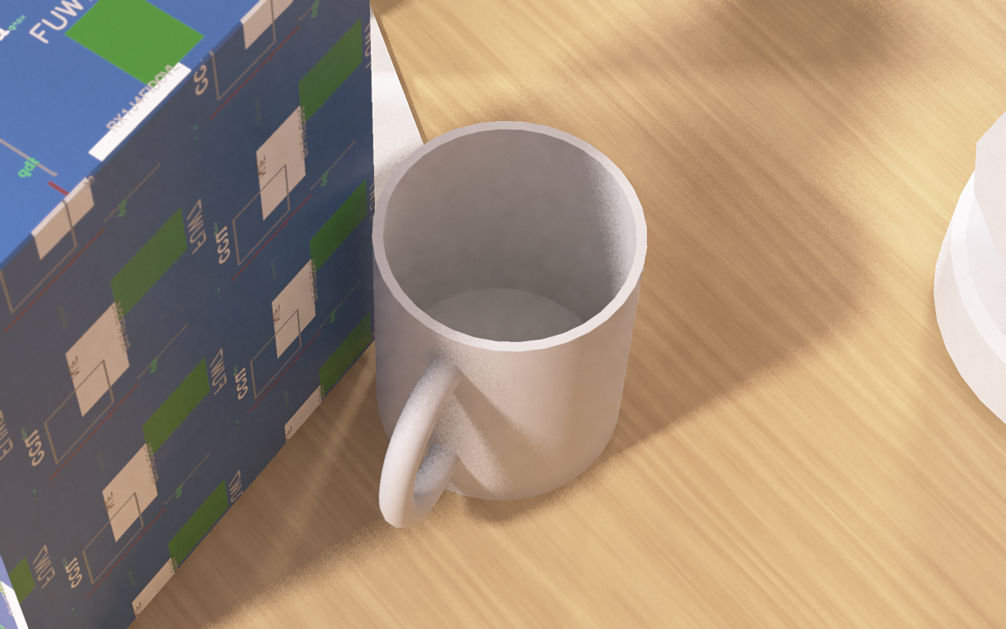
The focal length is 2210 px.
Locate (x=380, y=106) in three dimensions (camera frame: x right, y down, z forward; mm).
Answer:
(-42, -72, 765)

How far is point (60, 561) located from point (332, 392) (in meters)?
0.14

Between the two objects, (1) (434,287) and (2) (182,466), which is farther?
(1) (434,287)

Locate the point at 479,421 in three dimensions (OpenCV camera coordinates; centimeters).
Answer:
(-0.7, 3.1, 64.8)

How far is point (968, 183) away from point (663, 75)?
119mm

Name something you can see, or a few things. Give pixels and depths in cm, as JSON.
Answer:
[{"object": "mug", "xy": [504, 274], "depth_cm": 71.9}]

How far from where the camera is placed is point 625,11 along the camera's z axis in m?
0.79

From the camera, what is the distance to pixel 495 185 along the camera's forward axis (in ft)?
2.21

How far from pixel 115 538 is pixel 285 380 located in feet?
0.26

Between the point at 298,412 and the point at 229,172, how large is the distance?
15.2 cm

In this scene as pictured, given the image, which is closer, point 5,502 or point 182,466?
point 5,502

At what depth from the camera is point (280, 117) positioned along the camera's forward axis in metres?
0.56

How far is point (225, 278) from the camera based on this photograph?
585 millimetres

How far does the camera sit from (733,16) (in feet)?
2.60

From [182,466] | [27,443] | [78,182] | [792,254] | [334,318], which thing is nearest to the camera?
[78,182]

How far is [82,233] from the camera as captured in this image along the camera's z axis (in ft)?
1.65

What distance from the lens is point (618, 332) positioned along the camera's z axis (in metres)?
0.63

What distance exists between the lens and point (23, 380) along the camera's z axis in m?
0.52
